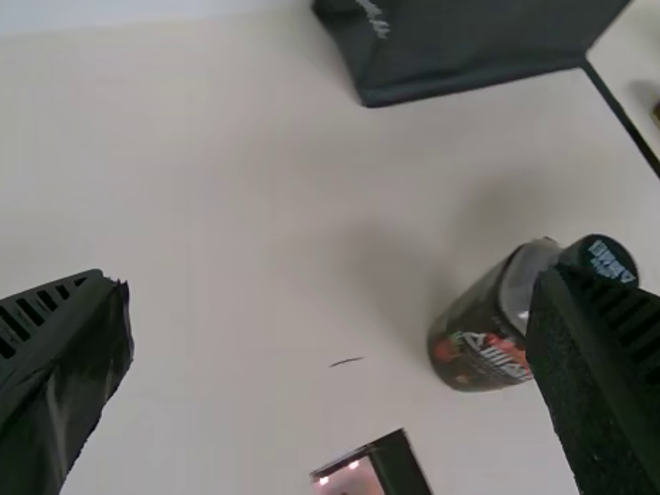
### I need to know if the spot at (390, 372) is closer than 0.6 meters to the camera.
yes

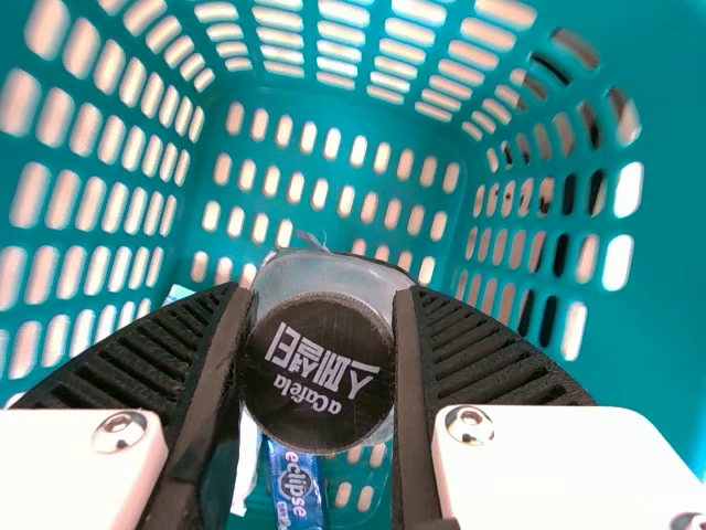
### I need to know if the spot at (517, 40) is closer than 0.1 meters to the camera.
no

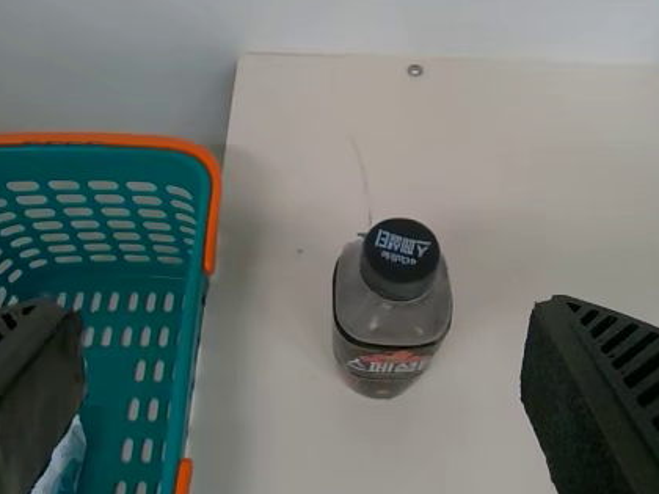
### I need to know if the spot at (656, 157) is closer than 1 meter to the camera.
yes

